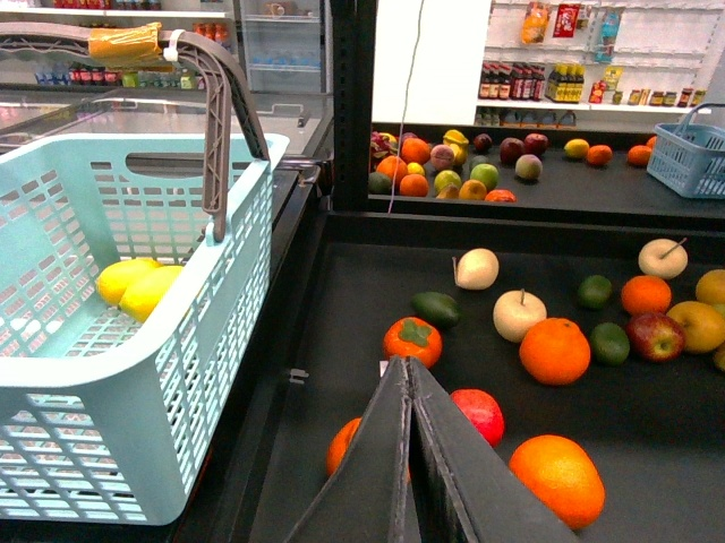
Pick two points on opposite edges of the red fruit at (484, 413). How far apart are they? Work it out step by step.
Physical size: about 6.8 cm
Opposite edges: (465, 389), (502, 435)
Size in the image = sqrt((502 - 465)^2 + (435 - 389)^2) = 59 px
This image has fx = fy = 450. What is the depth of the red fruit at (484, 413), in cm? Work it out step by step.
Distance from the camera = focal length * physical size / size in the image = 450 * 6.8 / 59 = 51.9 cm
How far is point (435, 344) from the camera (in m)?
0.653
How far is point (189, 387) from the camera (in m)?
0.290
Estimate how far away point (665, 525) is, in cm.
48.9
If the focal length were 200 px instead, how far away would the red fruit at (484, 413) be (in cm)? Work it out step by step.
Distance from the camera = focal length * physical size / size in the image = 200 * 6.8 / 59 = 23.1 cm
